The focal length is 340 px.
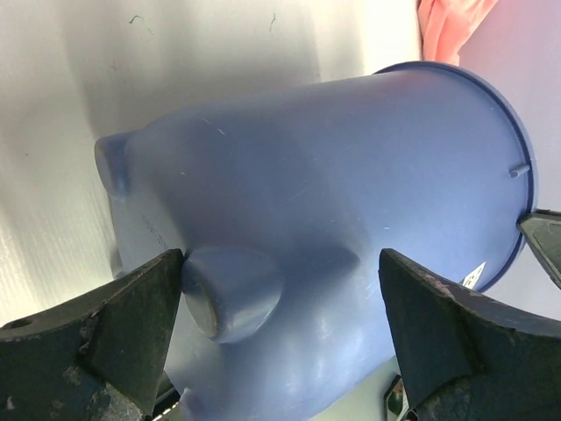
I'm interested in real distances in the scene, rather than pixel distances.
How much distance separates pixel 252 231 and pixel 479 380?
3.55 inches

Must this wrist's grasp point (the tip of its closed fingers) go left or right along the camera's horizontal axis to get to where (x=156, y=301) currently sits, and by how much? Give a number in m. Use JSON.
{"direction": "left", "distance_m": 0.041}

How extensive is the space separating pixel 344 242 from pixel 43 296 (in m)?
0.226

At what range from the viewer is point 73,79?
22.6cm

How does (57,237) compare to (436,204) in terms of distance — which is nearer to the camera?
(436,204)

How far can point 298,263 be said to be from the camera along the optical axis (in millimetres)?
141

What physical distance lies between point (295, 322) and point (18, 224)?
0.202 m

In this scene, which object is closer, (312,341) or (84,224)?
(312,341)

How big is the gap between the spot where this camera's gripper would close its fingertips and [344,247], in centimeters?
2.9

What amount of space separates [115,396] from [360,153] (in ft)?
0.466

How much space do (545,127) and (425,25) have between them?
261 millimetres

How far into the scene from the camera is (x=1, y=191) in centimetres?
21.3

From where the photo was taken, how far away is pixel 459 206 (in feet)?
0.674

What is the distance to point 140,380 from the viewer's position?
3.97 inches

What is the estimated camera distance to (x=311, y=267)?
143 millimetres

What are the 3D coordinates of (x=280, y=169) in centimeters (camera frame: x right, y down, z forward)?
(-0.2, -1.8, 15.0)

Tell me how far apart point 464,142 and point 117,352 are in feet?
0.742

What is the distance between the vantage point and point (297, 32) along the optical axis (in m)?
0.355

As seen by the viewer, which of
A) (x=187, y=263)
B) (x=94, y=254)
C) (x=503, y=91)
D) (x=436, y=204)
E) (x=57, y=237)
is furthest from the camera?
(x=503, y=91)

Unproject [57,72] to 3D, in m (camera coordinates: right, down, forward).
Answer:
(-0.148, -0.089, 0.220)

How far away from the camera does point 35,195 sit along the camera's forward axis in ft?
0.743

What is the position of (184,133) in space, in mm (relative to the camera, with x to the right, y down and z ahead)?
(-46, -34, 153)

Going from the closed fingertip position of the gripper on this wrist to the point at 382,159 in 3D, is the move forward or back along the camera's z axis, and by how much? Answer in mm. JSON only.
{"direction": "forward", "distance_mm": 30}

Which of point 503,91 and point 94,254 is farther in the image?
point 503,91

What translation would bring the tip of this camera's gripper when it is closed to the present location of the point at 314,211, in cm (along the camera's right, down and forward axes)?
(1.5, -1.8, 0.1)

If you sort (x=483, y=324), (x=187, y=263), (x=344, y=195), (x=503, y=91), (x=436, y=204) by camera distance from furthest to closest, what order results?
1. (x=503, y=91)
2. (x=436, y=204)
3. (x=344, y=195)
4. (x=187, y=263)
5. (x=483, y=324)

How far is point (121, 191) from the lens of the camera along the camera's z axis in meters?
0.173
